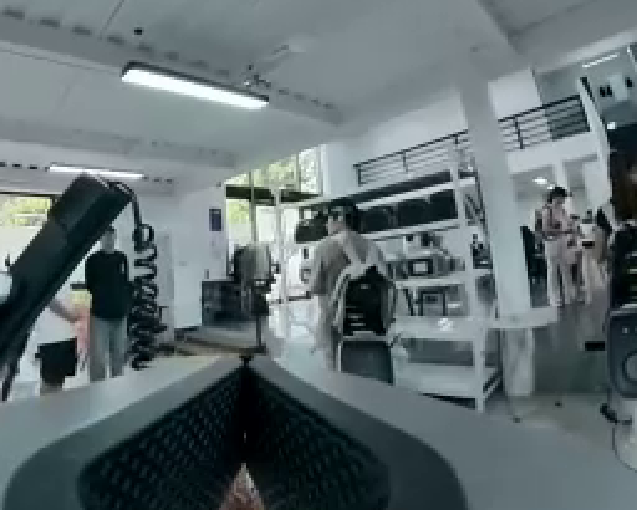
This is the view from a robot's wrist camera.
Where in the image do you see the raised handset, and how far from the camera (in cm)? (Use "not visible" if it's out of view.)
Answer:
(53, 262), 20 cm
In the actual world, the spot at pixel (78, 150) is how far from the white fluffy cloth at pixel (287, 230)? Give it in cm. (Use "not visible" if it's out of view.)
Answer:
not visible
